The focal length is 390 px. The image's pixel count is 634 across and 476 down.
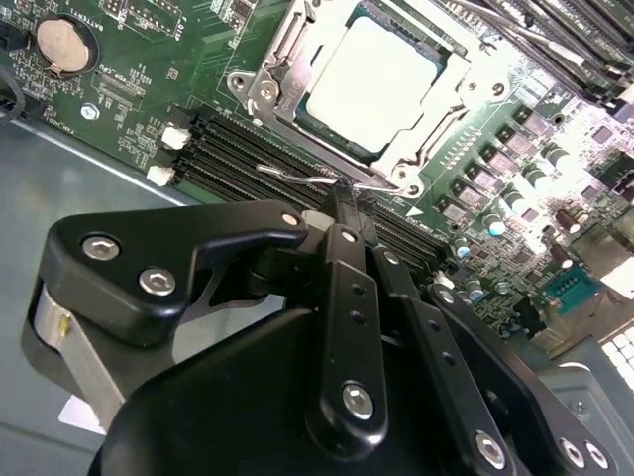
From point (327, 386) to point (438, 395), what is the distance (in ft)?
0.08

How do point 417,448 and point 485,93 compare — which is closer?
point 417,448

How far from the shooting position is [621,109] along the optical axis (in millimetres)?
148

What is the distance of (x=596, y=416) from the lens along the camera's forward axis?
169mm

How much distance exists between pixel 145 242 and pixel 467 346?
0.08 meters

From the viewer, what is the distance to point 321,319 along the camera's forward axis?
0.265 feet

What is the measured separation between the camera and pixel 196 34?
0.16 meters

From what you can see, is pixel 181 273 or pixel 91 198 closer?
pixel 181 273

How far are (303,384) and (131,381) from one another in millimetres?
29

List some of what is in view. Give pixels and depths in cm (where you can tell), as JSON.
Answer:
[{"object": "silver cpu cover", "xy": [428, 140], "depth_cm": 17.1}, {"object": "thin wire locking lever", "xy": [317, 180]}, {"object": "coin battery", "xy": [61, 43], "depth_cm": 15.5}]

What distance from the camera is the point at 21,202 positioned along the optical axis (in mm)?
174

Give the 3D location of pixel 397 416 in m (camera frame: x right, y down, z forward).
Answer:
(0.015, 0.033, 0.072)

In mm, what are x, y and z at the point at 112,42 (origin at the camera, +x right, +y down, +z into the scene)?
(-83, -79, 159)

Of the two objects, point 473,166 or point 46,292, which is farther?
point 473,166

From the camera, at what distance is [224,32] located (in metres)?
0.16

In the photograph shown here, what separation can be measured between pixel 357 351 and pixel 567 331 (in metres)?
0.19

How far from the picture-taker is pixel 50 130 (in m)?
0.18

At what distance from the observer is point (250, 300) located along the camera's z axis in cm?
11.0
